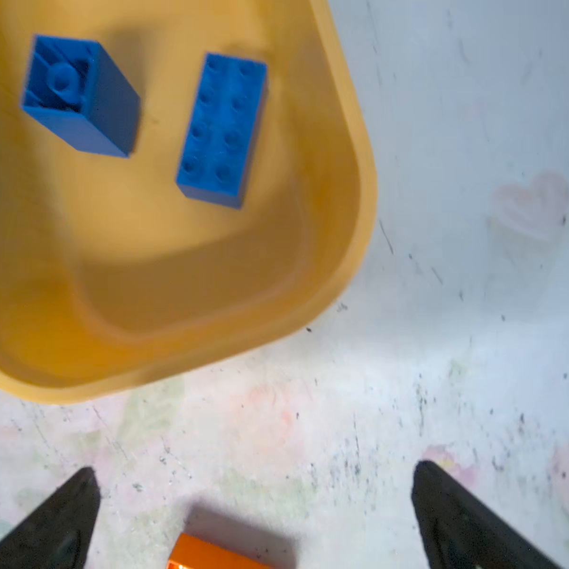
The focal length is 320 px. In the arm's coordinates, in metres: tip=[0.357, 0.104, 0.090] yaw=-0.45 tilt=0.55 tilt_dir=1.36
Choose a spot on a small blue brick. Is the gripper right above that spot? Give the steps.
Small blue brick: at (81, 97)
Going straight down, the gripper lands at: (269, 408)
Gap right in the image ~ -0.082 m
Gap up in the image ~ 0.139 m
Image right, in the arm's axes = (cos(yaw), sin(yaw)) = (cos(-0.45), sin(-0.45)) = (0.900, -0.435)
Image up, in the arm's axes = (-sin(yaw), cos(yaw)) = (0.435, 0.900)
Move = gap right * image right + gap up * image up = -0.082 * (0.900, -0.435) + 0.139 * (0.435, 0.900) = (-0.013, 0.161) m
Target = tip + move = (0.357, 0.104) + (-0.013, 0.161) = (0.344, 0.265) m
Length of the move = sqrt((-0.013)**2 + 0.161**2) = 0.162 m
Lined up (within 0.02 m)? 0.162 >= 0.02, so no
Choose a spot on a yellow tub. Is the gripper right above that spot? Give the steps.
Yellow tub: at (104, 283)
Going straight down, the gripper lands at: (269, 408)
Gap right in the image ~ -0.090 m
Gap up in the image ~ 0.063 m
Image right, in the arm's axes = (cos(yaw), sin(yaw)) = (cos(-0.45), sin(-0.45)) = (0.900, -0.435)
Image up, in the arm's axes = (-sin(yaw), cos(yaw)) = (0.435, 0.900)
Move = gap right * image right + gap up * image up = -0.090 * (0.900, -0.435) + 0.063 * (0.435, 0.900) = (-0.054, 0.096) m
Target = tip + move = (0.357, 0.104) + (-0.054, 0.096) = (0.303, 0.200) m
Length of the move = sqrt((-0.054)**2 + 0.096**2) = 0.110 m
Lined up (within 0.02 m)? 0.110 >= 0.02, so no
